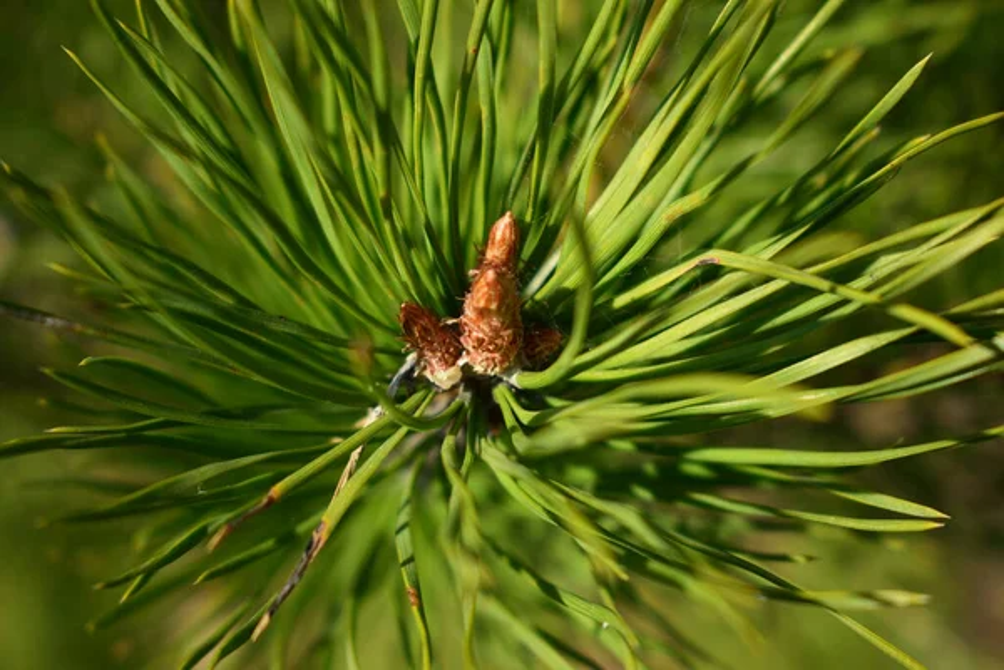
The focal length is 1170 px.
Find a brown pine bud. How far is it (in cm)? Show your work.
Location: (494, 304)
Edges: (486, 374), (506, 213)
Apparent size = sqrt((506 - 486)**2 + (374 - 213)**2) = 162 px
True size ~ 1.5 cm
Depth = focal length * true size / apparent size = 1170 * 1.5 / 162 = 10.8 cm
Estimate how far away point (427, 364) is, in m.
0.114
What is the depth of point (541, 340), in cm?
11.4
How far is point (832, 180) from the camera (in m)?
0.111
